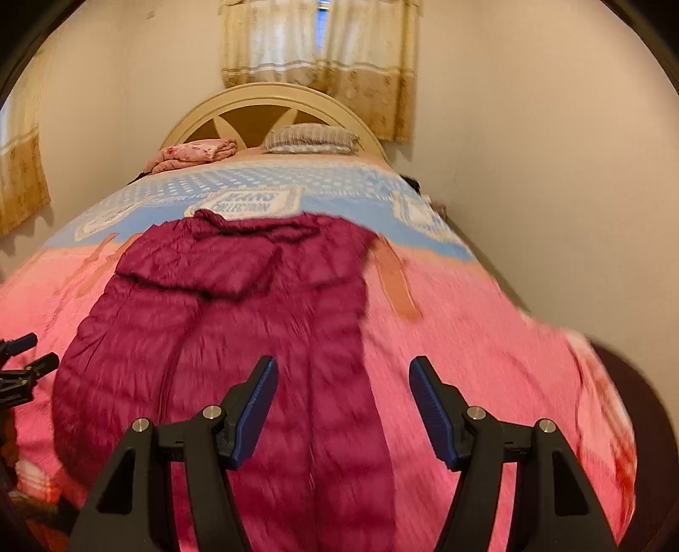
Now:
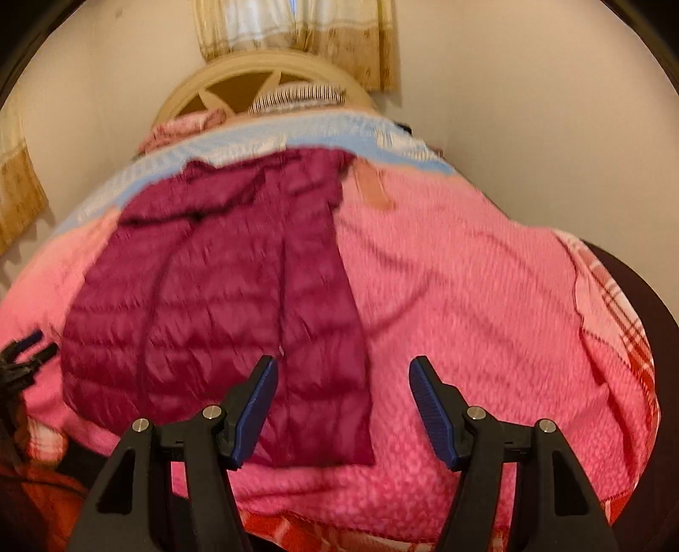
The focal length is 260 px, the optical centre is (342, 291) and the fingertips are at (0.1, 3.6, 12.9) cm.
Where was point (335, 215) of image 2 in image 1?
[362, 328]
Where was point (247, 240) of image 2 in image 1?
[267, 346]
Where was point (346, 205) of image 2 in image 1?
[372, 312]
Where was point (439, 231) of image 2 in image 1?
[463, 349]
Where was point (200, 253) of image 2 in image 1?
[213, 352]
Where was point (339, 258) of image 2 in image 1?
[370, 392]
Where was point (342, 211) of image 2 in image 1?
[369, 323]
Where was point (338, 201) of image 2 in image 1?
[364, 306]
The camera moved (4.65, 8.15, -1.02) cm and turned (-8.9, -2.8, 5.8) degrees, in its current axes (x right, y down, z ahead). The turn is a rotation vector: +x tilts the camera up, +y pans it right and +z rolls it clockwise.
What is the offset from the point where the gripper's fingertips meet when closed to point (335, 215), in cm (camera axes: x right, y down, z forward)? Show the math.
Match in image 1: (362, 328)
Lens distortion: small
With the camera's turn undone = (362, 328) rotated by (8.9, 2.8, -5.8) degrees = (376, 285)
Disparity in y = 285 − 215 = 70 px
Pixels from centre = 285 − 291 = -6 px
Depth = (focal length × move down − pixels from centre × move ahead) / disparity = (260 × 8.15 − (-6) × (-1.02)) / 70 = (2119 − 6.12) / 70 = 2112.88 / 70 = 30.2 cm
Right of the camera ≈ -0.9 cm
Down from the camera ≈ -9.1 cm
From the fingertips = (right, down, depth) − fingertips = (-0.9, -9.1, 30.2) − (0.1, 3.6, 12.9) = (-1.0, -12.7, 17.3) cm
Between the fingers? no
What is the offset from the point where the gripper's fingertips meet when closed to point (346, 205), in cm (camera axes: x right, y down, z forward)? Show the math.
Match in image 1: (372, 312)
Lens distortion: small
With the camera's turn undone = (372, 312) rotated by (8.9, 2.8, -5.8) degrees = (385, 268)
Disparity in y = 268 − 205 = 63 px
Pixels from centre = 268 − 291 = -23 px
Depth = (focal length × move down − pixels from centre × move ahead) / disparity = (260 × 8.15 − (-23) × (-1.02)) / 63 = (2119 − 23.46) / 63 = 2095.54 / 63 = 33.3 cm
Right of the camera ≈ 0.5 cm
Down from the camera ≈ -11.5 cm
From the fingertips = (right, down, depth) − fingertips = (0.5, -11.5, 33.3) − (0.1, 3.6, 12.9) = (0.4, -15.1, 20.4) cm
Between the fingers? no
